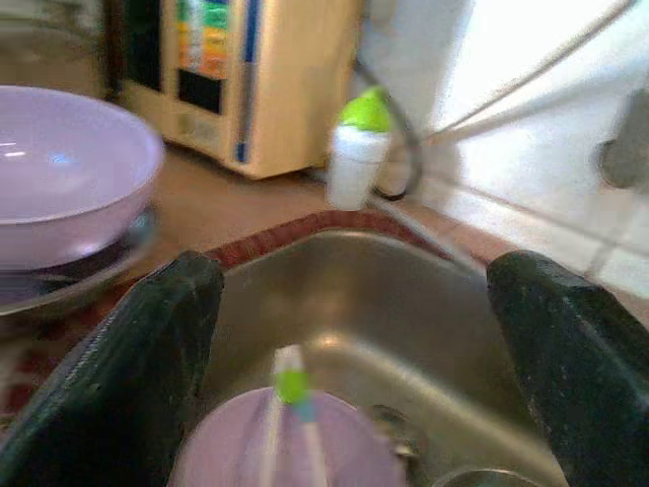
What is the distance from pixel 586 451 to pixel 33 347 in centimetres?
21.8

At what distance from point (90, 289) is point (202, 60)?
10.08 inches

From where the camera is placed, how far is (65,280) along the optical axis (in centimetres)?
21.6

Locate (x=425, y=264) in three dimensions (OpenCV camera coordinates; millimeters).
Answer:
(92, 23, 366)

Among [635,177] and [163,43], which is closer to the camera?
[635,177]

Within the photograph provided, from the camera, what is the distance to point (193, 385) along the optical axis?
0.08 meters

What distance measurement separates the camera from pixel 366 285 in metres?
0.39

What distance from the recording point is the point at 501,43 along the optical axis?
37.2cm

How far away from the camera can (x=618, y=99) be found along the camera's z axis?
1.100 ft

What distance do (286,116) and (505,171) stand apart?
22.1 centimetres

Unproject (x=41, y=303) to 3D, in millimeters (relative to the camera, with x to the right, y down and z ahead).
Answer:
(-118, 27, 168)

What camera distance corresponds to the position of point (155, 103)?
0.42m

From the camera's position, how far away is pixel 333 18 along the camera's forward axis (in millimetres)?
369

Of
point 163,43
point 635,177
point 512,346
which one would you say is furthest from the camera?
point 163,43

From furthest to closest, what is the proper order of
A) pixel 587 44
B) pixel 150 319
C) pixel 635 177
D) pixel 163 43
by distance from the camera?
pixel 163 43 → pixel 587 44 → pixel 635 177 → pixel 150 319

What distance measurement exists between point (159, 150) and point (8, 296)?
0.365ft

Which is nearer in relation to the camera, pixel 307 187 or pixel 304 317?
pixel 304 317

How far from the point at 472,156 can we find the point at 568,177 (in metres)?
0.09

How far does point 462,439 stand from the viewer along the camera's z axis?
34.7 cm

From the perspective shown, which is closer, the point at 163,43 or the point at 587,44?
the point at 587,44

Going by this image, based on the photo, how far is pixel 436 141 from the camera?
42.7 centimetres

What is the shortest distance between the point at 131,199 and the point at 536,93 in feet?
1.15

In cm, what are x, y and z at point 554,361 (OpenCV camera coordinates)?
(4.2, 2.2, 7.2)
